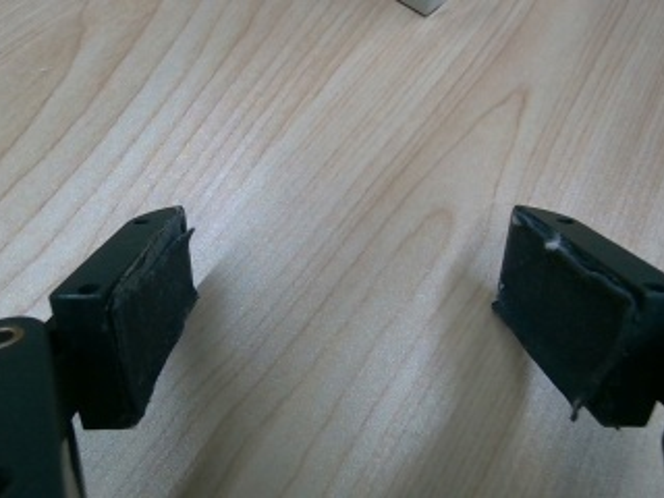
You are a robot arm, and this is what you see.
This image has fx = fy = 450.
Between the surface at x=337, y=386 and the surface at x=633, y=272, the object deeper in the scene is the surface at x=337, y=386.
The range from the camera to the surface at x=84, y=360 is 61 millimetres.
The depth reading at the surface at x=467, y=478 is 89 millimetres.
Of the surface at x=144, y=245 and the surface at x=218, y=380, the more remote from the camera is the surface at x=218, y=380.
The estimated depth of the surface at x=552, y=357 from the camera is 80 millimetres.
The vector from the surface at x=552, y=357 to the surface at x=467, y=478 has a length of 30 millimetres.
